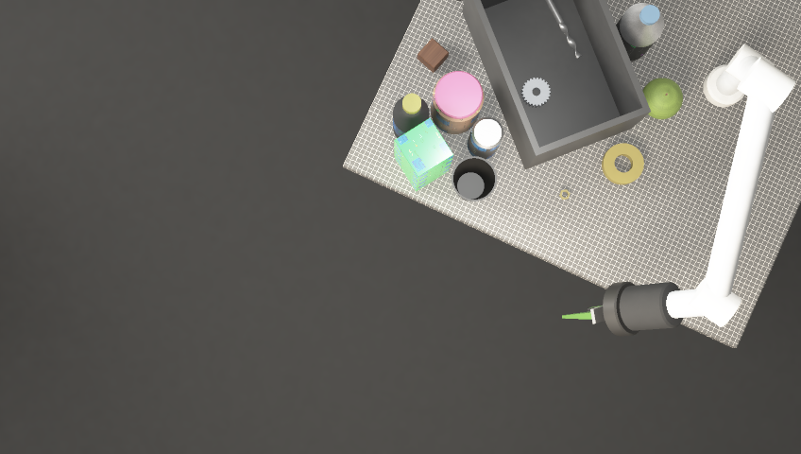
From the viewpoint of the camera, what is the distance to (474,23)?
212.4 cm

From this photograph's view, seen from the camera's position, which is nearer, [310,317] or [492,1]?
[492,1]

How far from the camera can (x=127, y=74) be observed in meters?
2.964

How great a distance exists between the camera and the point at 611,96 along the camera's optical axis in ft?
7.217

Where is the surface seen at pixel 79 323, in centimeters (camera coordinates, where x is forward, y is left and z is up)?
(291.3, 74.2, -22.4)

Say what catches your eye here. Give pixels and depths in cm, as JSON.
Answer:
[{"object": "cube", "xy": [433, 55], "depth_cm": 216.9}, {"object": "box", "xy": [422, 154], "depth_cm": 199.0}]

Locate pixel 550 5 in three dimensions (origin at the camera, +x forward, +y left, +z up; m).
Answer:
(2.202, -0.262, 0.387)

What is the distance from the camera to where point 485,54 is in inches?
84.30

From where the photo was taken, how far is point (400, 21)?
297.7 centimetres

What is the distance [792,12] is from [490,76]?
21.60 inches

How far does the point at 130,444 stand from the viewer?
2.889m

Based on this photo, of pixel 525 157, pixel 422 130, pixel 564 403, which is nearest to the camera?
pixel 422 130

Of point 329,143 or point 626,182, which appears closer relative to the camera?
point 626,182

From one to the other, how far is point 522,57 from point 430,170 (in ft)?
1.092

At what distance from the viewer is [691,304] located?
185.4 cm

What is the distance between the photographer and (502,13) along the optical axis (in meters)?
2.212

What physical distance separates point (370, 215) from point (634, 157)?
0.902m

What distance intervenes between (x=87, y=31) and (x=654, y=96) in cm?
145.5
